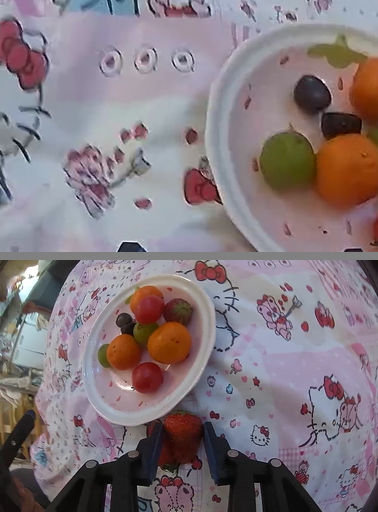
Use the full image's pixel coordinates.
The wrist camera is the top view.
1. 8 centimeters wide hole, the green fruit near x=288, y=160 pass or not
Yes
